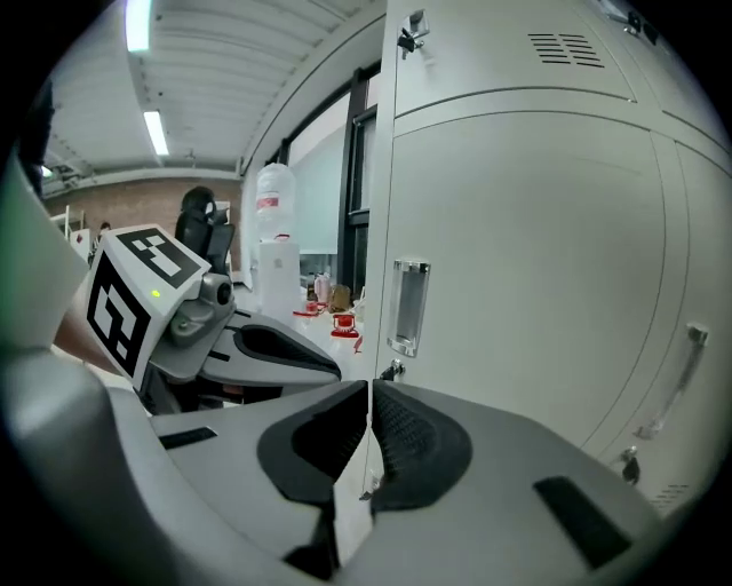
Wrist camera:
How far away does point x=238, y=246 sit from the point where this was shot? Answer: 348.9cm
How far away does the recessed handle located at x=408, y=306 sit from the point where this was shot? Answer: 19.3cm
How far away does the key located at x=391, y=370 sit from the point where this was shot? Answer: 21.9cm
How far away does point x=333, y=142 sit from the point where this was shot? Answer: 140.7cm
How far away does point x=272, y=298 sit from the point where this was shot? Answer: 111.4cm
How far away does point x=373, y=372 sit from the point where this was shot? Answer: 24.8cm
